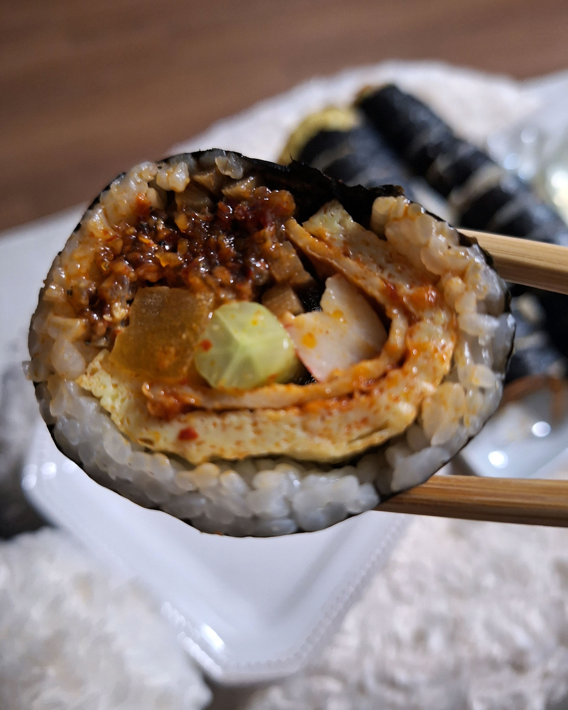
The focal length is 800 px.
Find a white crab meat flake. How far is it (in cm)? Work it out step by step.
Pixel: (337, 331)
Edges: (303, 363), (367, 301)
Span in the image = sqrt((367 - 303)^2 + (363 - 301)^2) = 89 px
Actual span ≈ 1.0 cm
Depth = focal length * actual span / span in the image = 800 * 1.0 / 89 = 9.0 cm
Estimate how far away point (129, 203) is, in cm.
9.3
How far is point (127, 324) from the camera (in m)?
0.091
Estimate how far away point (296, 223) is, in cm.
9.2
